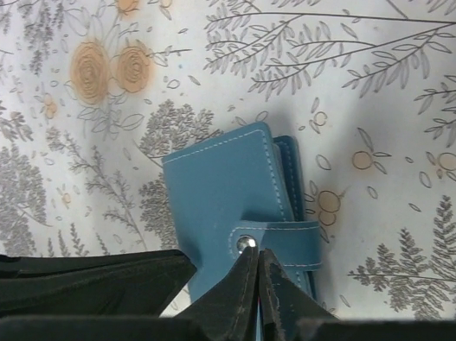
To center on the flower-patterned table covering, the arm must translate right.
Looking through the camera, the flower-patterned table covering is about 14.1 cm away.
